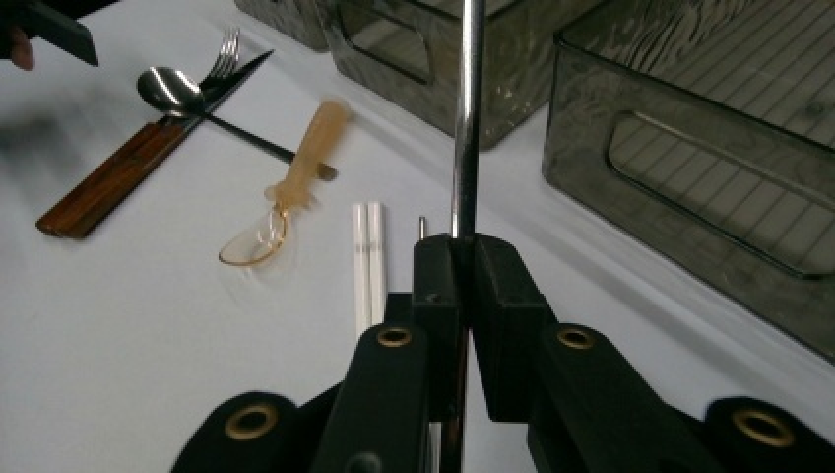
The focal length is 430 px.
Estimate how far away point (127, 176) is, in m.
0.27
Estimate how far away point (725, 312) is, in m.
0.16
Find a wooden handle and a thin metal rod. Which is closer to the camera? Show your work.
Wooden handle: at (97, 196), depth ≈ 26.0 cm
Thin metal rod: at (465, 176), depth ≈ 9.7 cm
Comparison: 9.7 < 26.0
Closer: thin metal rod
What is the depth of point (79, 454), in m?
0.18
